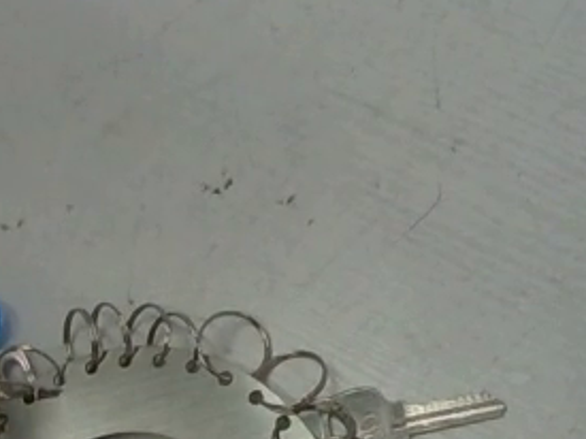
[request] Range to the surface at column 516, row 214 in centimeters?
[reply] 23.9cm
[request] What's the distance to the surface at column 533, row 148 from the camera position in centimeters?
[reply] 24.5cm
[request] Depth of the surface at column 67, row 403 from the viewer in centimeters?
[reply] 25.9cm
[request] Which object lies further away from the lens, the surface at column 205, row 39 or the surface at column 94, row 391?
[reply] the surface at column 205, row 39
[request] If I'm looking through this camera, how far away is the surface at column 293, row 94 in centimeters?
[reply] 27.8cm
